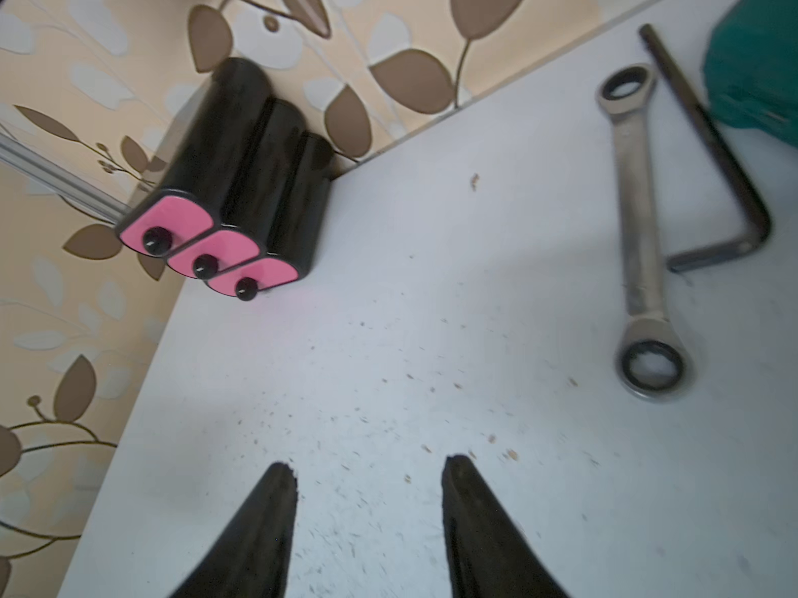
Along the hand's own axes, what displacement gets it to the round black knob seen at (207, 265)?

19.2 cm left, then 7.4 cm down, then 32.1 cm forward

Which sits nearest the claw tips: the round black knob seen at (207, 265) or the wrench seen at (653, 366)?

The wrench

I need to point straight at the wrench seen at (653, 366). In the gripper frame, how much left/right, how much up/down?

15.9 cm right, then 3.2 cm down

